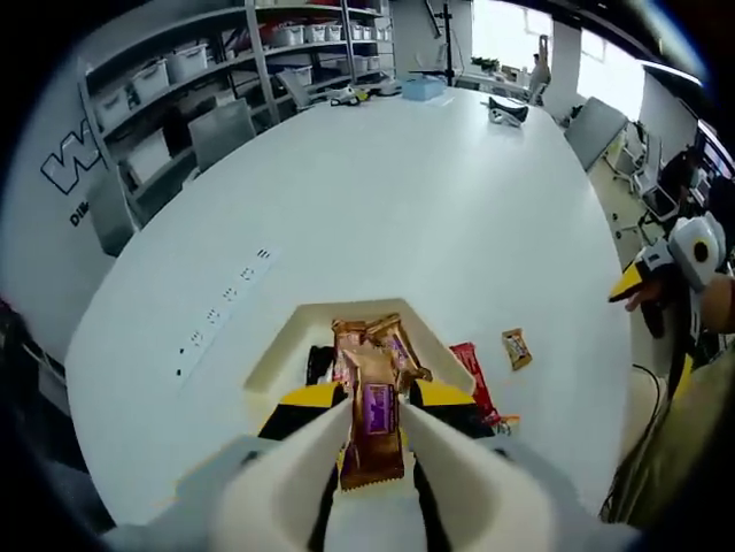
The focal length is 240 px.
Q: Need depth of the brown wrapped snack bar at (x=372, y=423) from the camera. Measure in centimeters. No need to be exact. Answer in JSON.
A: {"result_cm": 11}
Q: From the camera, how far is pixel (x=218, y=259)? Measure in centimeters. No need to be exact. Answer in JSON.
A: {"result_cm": 36}
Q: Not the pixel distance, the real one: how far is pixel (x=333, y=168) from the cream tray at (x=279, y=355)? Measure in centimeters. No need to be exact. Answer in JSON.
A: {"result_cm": 42}
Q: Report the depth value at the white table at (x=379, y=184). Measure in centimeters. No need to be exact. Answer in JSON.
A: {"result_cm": 44}
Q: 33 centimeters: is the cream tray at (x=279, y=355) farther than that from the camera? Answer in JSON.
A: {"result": false}
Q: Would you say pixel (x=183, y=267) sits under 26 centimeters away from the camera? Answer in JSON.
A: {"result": false}
